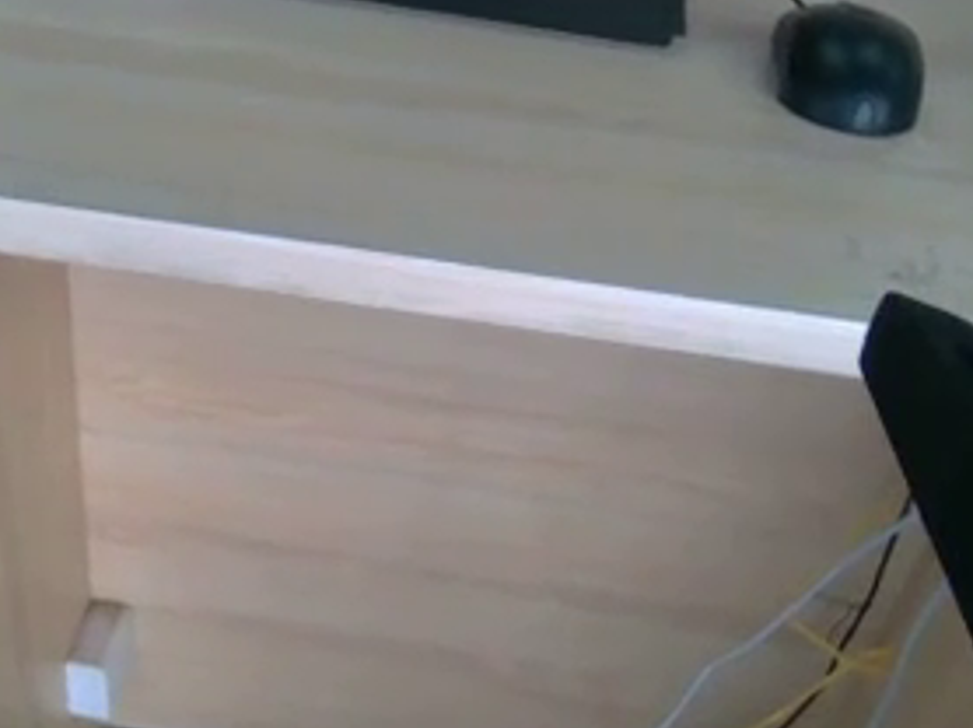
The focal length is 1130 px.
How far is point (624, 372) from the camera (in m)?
0.874
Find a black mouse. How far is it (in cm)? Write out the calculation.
Pixel: (848, 50)
Edges: (775, 70), (922, 70)
Size in the image = 922 − 775 = 147 px
True size ≈ 5.2 cm
Distance = focal length × true size / size in the image = 1130 × 5.2 / 147 = 40.0 cm
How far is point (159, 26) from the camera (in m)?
0.441
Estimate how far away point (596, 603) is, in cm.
101.9
